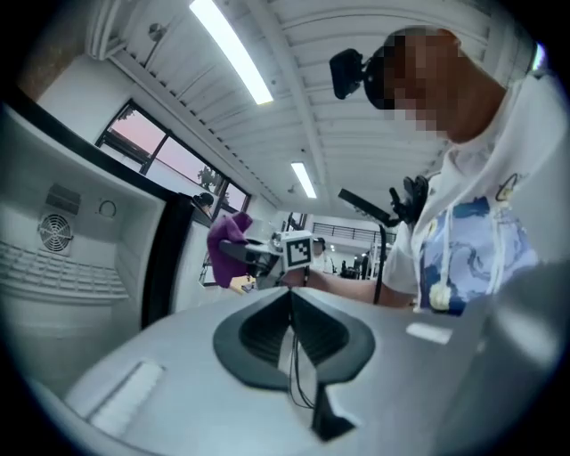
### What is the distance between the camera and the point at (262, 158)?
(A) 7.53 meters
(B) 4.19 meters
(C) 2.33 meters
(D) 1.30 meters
C

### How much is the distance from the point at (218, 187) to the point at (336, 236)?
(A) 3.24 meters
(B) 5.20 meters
A

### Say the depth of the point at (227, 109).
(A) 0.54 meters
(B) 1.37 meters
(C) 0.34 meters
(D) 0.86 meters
B

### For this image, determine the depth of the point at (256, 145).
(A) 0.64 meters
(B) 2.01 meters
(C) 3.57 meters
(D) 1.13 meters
B

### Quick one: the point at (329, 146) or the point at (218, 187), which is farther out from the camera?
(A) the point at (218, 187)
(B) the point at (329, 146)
A

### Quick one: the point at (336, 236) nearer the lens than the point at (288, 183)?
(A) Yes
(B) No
B

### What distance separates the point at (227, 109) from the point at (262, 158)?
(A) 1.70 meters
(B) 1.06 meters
B

